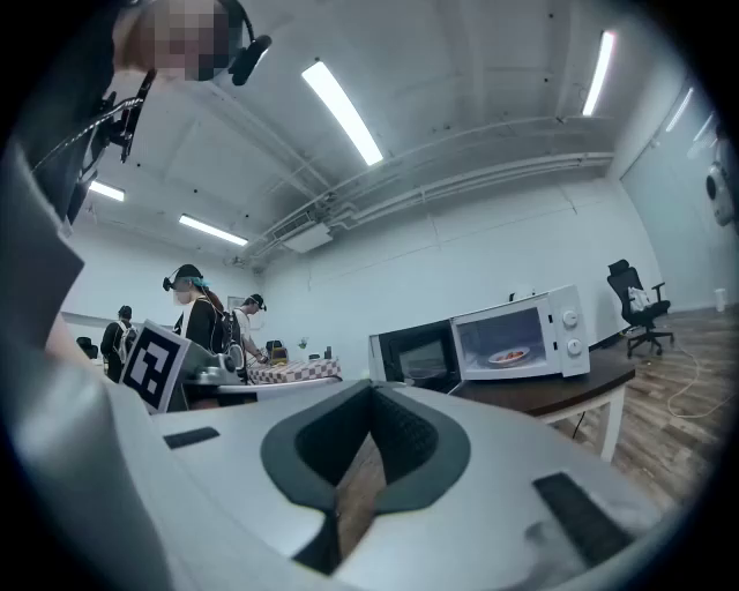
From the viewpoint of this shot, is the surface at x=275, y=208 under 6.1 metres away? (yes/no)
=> Yes
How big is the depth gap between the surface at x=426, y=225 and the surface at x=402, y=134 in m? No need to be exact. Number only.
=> 0.8
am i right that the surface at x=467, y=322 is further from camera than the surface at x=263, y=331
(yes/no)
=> No
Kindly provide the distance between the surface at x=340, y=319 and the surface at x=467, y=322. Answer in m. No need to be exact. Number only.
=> 2.6
